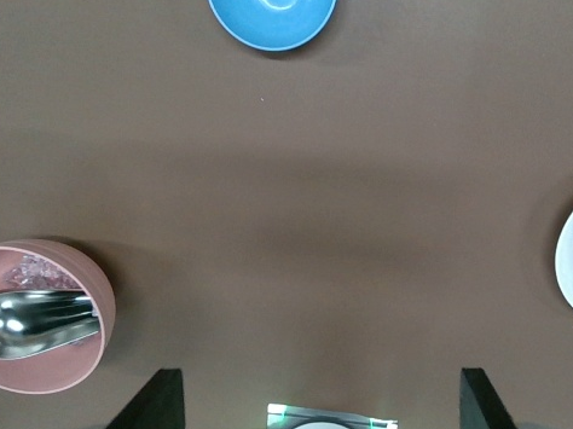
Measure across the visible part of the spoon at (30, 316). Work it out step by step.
Actual size ≈ 8.2 cm
Endpoints: (30, 290), (31, 355)
Size in pixels = sqrt((31 - 30)^2 + (355 - 290)^2) = 65 px
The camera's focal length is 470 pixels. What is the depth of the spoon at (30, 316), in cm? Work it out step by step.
Distance from the camera = focal length * actual size / size in pixels = 470 * 8.2 / 65 = 59.3 cm
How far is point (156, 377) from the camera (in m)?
0.14
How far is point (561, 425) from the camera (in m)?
0.70
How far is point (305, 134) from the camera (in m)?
0.57
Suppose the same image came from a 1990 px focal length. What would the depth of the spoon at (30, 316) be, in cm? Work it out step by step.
Distance from the camera = focal length * actual size / size in pixels = 1990 * 8.2 / 65 = 251.0 cm
